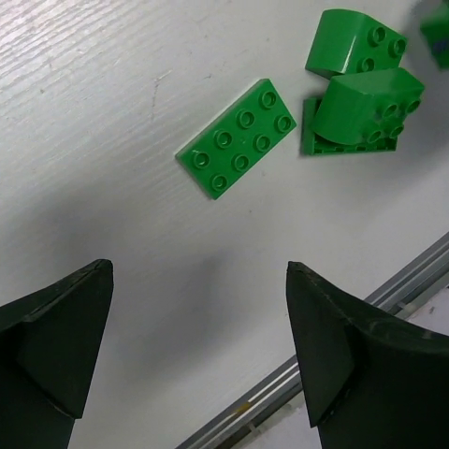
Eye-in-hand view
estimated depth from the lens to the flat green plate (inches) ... 7.7
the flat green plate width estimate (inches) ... 1.3
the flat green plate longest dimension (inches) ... 2.5
